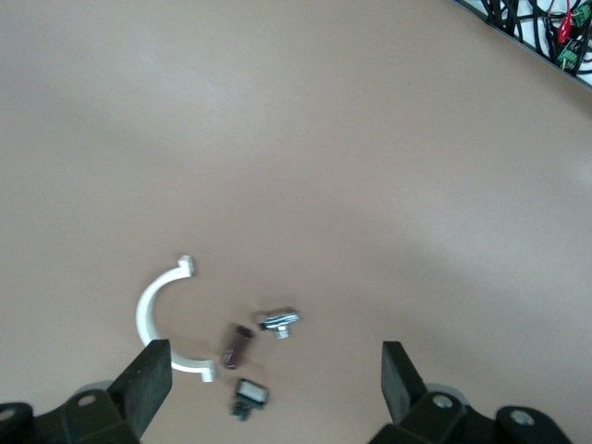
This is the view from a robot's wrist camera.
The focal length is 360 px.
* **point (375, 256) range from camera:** 53.7 centimeters
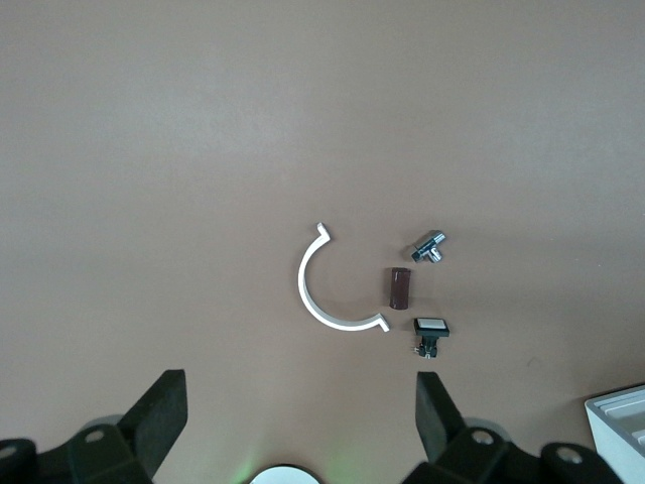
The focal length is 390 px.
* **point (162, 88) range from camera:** 58.5 centimeters
